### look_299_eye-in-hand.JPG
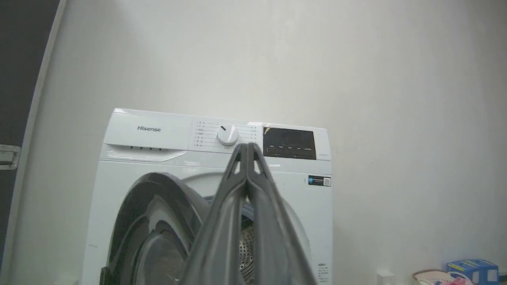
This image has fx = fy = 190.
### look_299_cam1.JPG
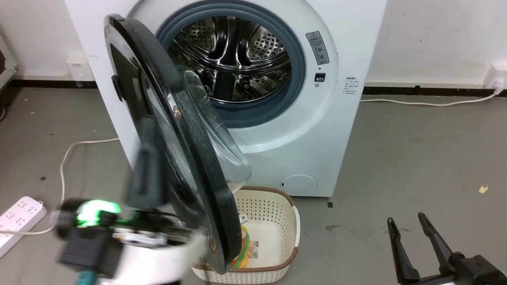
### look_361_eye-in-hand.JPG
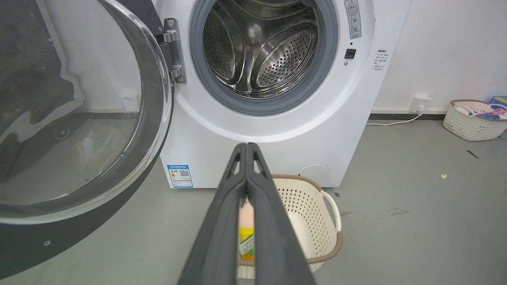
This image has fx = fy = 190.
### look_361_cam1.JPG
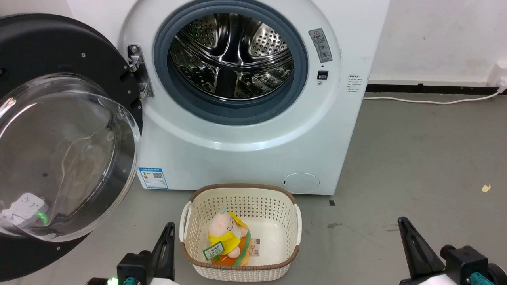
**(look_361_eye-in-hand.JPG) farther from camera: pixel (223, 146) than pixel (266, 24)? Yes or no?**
No.

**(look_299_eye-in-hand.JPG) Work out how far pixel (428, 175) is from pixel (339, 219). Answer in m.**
About 0.658 meters.

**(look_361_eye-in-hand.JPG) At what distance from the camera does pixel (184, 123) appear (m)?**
About 0.526 meters.

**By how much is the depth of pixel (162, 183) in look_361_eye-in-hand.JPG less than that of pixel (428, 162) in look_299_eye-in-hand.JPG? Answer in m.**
0.422 meters.

